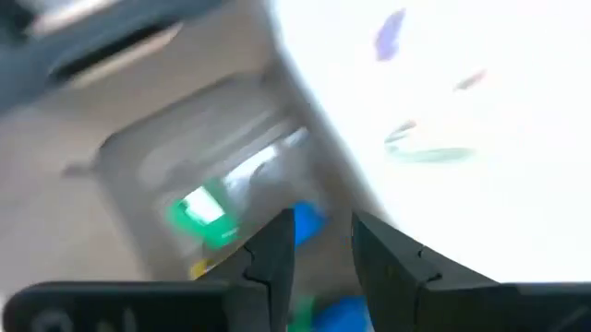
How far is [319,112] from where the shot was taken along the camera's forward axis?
0.613 feet

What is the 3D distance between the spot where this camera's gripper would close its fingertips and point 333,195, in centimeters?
7.7

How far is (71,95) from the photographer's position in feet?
0.586

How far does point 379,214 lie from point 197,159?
0.116 meters

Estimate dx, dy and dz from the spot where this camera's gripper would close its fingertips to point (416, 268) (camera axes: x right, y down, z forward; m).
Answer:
(0.016, 0.002, -0.046)

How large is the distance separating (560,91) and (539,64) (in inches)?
0.79

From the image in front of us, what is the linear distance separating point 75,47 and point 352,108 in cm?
17.2

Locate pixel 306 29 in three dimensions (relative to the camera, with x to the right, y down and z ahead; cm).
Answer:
(0.5, -8.8, 18.8)

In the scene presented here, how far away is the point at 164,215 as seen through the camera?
0.177 metres

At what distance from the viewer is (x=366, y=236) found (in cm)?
8.9

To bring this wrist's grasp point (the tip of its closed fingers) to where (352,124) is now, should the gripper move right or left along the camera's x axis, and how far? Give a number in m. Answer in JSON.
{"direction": "right", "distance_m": 0.024}

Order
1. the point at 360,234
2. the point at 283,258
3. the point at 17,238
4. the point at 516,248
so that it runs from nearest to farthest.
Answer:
1. the point at 283,258
2. the point at 360,234
3. the point at 17,238
4. the point at 516,248

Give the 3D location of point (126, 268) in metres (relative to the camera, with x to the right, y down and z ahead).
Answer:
(-0.099, 0.058, 0.171)

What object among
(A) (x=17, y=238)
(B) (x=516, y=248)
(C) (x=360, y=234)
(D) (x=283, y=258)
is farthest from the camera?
(B) (x=516, y=248)

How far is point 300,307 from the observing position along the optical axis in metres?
0.175

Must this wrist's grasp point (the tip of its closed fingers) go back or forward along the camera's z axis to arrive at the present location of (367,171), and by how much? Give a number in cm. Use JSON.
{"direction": "forward", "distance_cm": 7.5}

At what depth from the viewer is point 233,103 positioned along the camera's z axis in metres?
0.186

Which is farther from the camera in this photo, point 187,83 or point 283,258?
point 187,83

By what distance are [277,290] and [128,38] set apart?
7.40 inches

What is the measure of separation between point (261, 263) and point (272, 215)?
11.6cm

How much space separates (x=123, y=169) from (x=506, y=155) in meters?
0.239

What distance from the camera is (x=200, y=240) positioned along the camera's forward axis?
178 millimetres

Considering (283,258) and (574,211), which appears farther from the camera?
(574,211)

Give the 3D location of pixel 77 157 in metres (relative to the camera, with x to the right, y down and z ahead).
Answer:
(-0.130, -0.007, 0.174)

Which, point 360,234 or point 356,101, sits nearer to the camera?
point 360,234

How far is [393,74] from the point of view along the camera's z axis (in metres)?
0.190

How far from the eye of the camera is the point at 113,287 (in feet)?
0.115
